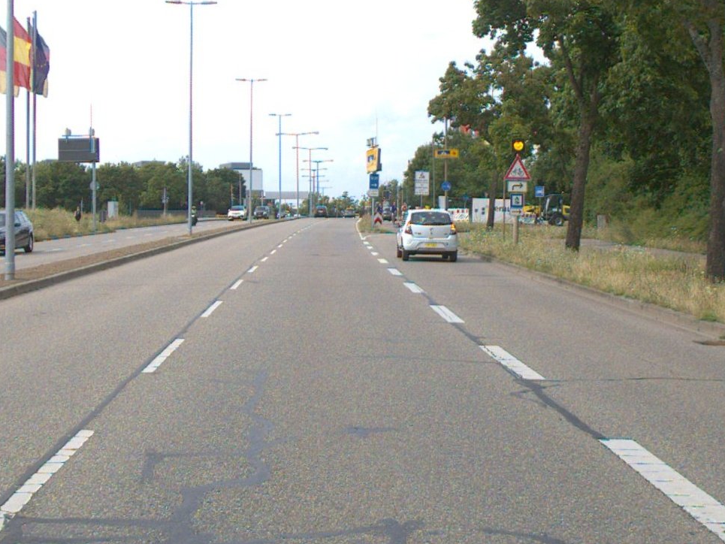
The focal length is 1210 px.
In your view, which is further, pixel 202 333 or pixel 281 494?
pixel 202 333

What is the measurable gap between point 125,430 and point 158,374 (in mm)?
2859

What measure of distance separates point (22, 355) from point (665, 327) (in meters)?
9.02

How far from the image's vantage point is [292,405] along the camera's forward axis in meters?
9.79

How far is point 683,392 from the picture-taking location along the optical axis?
10.8 metres

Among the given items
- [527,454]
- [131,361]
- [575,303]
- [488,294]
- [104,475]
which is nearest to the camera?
[104,475]

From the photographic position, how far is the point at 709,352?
14.3 meters

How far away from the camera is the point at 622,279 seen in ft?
74.9

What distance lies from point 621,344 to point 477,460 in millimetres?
7441

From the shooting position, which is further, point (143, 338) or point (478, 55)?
point (478, 55)

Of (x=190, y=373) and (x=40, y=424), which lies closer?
(x=40, y=424)

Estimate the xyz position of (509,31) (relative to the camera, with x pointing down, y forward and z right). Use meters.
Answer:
(-6.12, 32.38, 3.94)

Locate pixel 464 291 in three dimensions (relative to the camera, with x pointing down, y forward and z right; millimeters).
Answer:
(354, 23757, 1980)

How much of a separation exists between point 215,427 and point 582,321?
10.0m

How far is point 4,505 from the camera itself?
642cm

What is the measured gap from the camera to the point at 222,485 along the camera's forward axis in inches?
272

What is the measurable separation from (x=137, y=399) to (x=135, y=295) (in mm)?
11449

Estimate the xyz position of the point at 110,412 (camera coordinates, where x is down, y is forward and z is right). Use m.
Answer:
(1.03, 9.31, -1.94)

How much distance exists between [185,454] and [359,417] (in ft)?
6.04

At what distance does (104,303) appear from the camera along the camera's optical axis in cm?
1946

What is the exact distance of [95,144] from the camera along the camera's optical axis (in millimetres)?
77024

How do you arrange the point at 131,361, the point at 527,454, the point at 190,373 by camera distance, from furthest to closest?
the point at 131,361, the point at 190,373, the point at 527,454

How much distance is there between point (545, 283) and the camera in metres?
26.5
